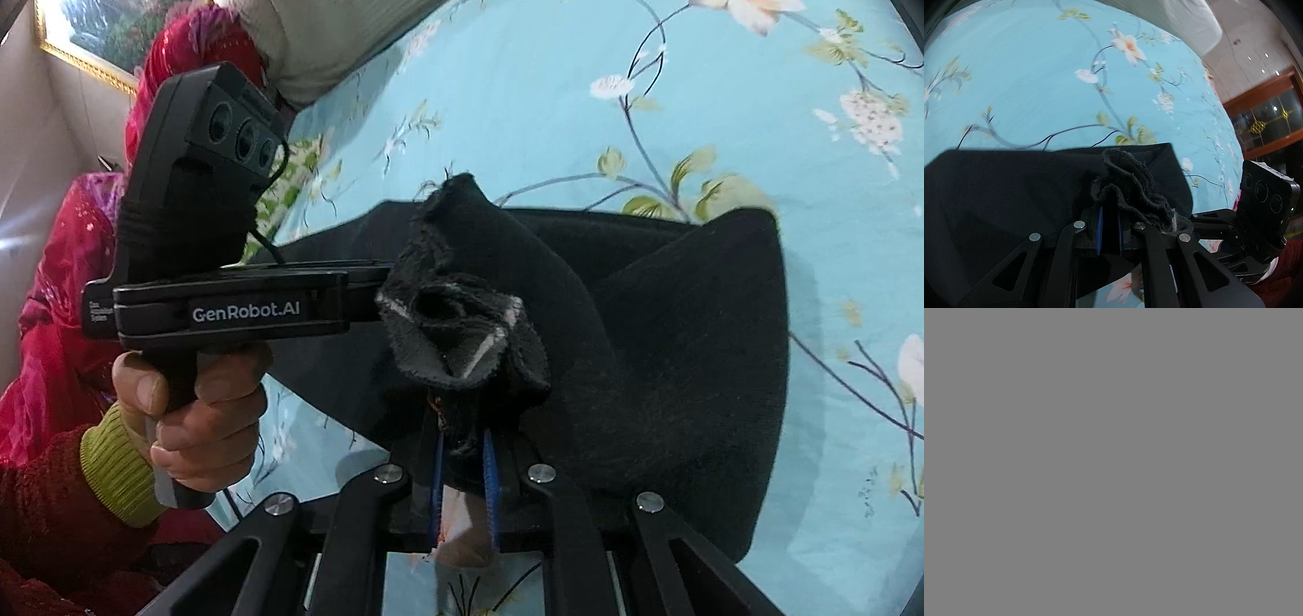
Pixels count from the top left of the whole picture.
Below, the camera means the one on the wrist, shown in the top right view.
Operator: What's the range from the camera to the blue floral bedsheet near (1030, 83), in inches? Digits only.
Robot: 5.2
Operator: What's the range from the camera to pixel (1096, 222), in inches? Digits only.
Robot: 3.4
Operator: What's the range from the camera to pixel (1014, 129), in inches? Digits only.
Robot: 4.6
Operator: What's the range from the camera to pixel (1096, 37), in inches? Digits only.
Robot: 7.7
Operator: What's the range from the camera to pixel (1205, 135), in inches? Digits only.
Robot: 13.3
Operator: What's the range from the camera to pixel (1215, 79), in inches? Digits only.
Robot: 51.0
